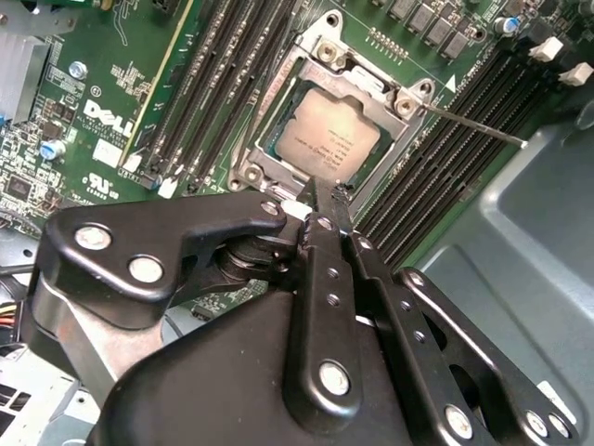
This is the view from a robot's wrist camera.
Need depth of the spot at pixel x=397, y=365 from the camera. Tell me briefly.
Depth: 8cm.
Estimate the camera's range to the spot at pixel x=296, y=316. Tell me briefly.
8cm or so.
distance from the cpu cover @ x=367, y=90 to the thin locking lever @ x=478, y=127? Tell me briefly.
5cm
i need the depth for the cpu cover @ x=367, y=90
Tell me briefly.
Estimated at 17cm.
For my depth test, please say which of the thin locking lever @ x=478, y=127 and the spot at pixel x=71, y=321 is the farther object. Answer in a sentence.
The thin locking lever @ x=478, y=127 is the farther one.
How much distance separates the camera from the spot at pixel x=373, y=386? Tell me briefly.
Approximately 7cm.
